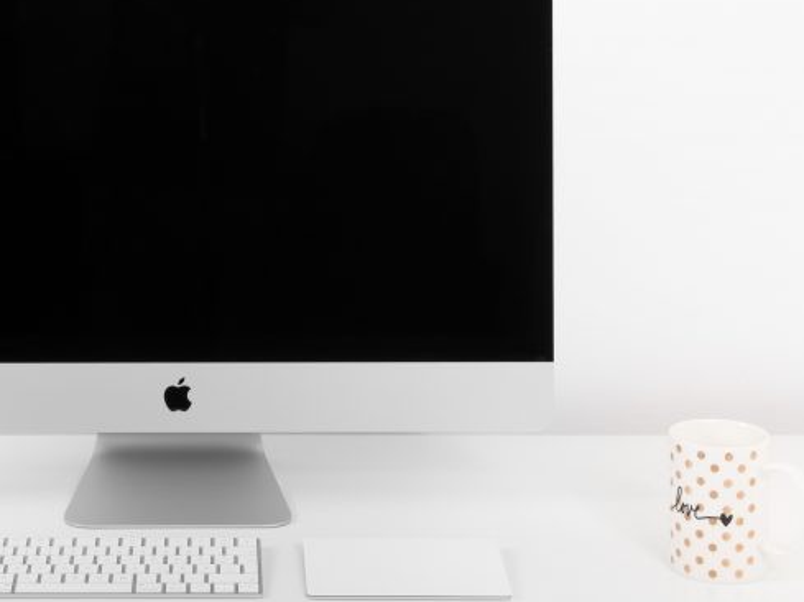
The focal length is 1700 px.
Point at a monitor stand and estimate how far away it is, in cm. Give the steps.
Position in the image: (178, 482)
Endpoints: (81, 482), (277, 482)
Size in pixels = 277 - 81 = 196 px
Real size ≈ 17.1 cm
Distance from the camera = focal length · real size / size in pixels = 1700 · 17.1 / 196 = 148.3 cm
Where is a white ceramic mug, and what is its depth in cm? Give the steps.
Position in the image: (725, 500)
Endpoints: (720, 418), (732, 579)
Size in pixels = √((732 - 720)² + (579 - 418)²) = 161 px
Real size ≈ 12.7 cm
Distance from the camera = focal length · real size / size in pixels = 1700 · 12.7 / 161 = 134.1 cm
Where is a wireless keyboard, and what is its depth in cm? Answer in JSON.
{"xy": [89, 564], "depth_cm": 131.3}
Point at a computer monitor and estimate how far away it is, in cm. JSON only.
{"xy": [176, 188], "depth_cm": 143.9}
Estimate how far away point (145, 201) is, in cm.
144.0
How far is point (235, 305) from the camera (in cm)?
144.0
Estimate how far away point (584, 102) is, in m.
1.691
